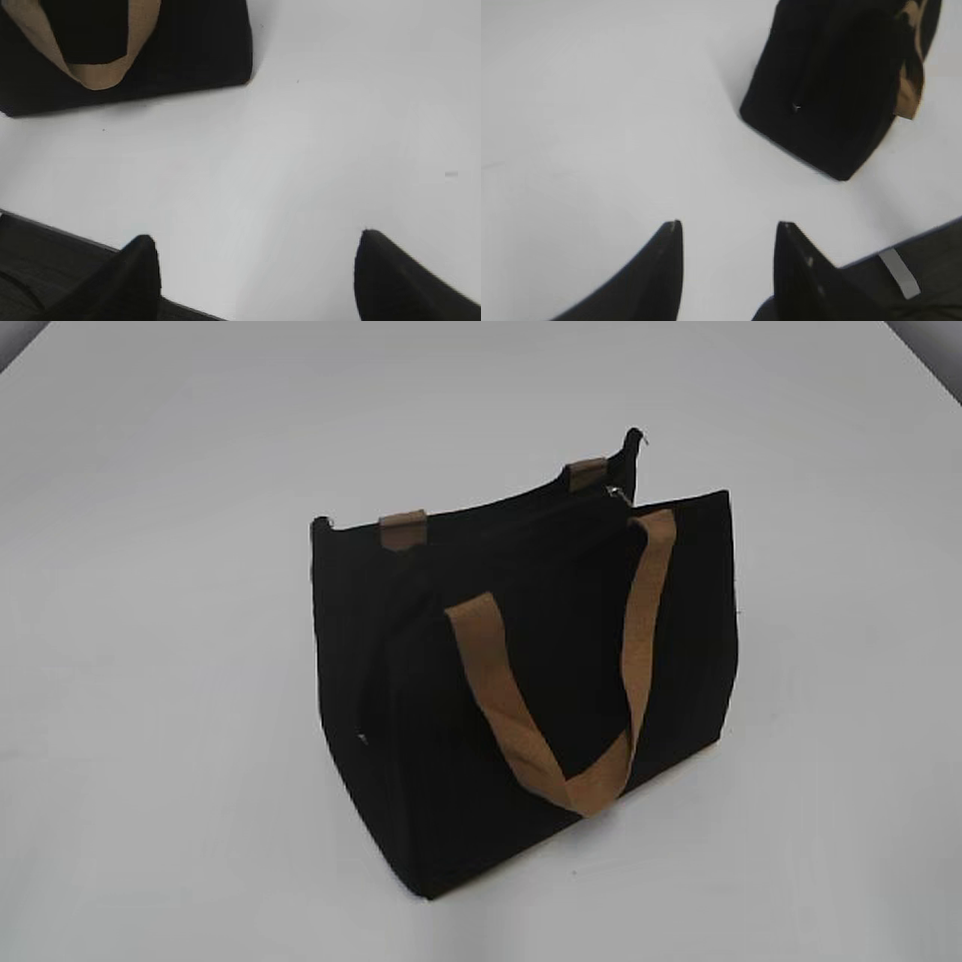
Aiming the tool tip at the bag at <164, 49> without moving forward requires 74 mm left and 34 mm up.
The axial distance from the jaws to the bag at <164, 49> is 253 mm.
